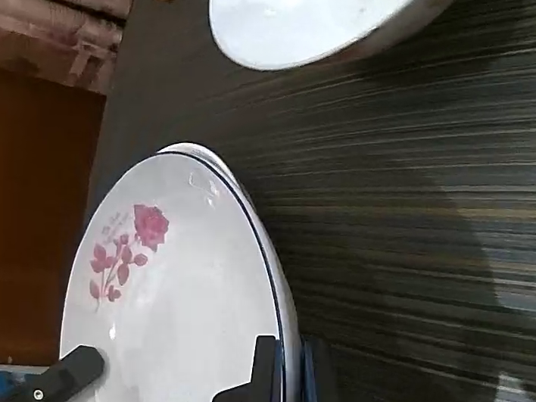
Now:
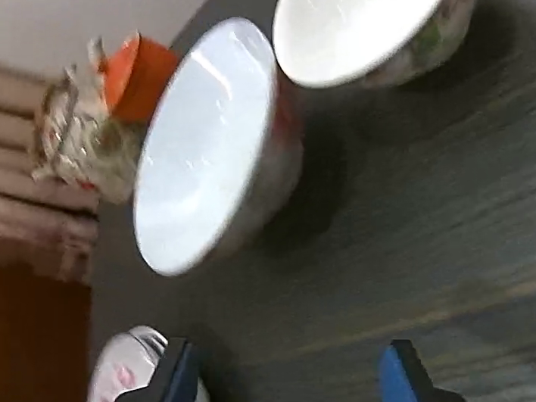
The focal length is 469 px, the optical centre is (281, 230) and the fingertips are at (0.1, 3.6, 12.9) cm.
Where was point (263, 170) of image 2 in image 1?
out of view
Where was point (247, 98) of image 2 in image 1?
out of view
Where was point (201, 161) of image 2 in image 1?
out of view
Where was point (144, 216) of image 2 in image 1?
out of view
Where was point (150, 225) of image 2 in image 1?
[230, 10]
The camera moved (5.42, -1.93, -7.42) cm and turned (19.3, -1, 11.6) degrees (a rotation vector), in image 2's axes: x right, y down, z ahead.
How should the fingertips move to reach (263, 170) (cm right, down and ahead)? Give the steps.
Match in image 1: out of view, so can't triangulate
Estimated depth ≈ 20.5 cm
Right of the camera = (x − centre x) × depth ÷ focal length = (263 − 281) × 20.5 ÷ 469 = -0.8 cm
Down from the camera = (y − centre y) × depth ÷ focal length = (170 − 230) × 20.5 ÷ 469 = -2.6 cm
Offset = (right, down, depth) − fingertips = (-0.8, -2.6, 20.5) − (0.1, 3.6, 12.9) = (-0.9, -6.2, 7.6) cm
Would the fingertips close on that exact spot? no
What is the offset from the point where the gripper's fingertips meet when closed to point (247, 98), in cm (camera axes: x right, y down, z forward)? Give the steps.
Match in image 1: out of view, so can't triangulate
Estimated depth ≈ 27.8 cm
Right of the camera ≈ -2.1 cm
Down from the camera ≈ -8.1 cm
Offset = (right, down, depth) − fingertips = (-2.1, -8.1, 27.8) − (0.1, 3.6, 12.9) = (-2.2, -11.7, 14.9) cm
Would the fingertips close on that exact spot? no
